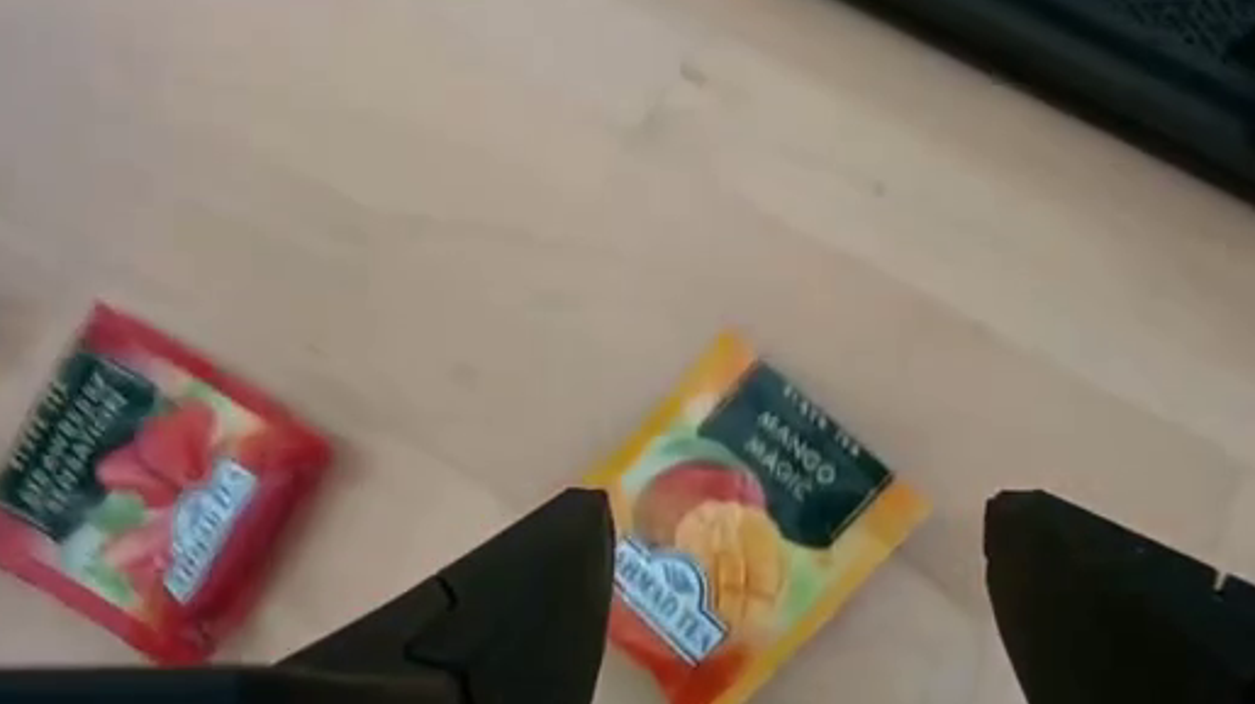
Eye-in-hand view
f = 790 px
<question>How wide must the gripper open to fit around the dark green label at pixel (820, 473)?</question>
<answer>Around 0.9 inches</answer>
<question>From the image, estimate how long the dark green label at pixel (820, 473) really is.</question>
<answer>Around 1.6 inches</answer>
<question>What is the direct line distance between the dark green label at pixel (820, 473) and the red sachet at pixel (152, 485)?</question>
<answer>Around 6.2 inches</answer>
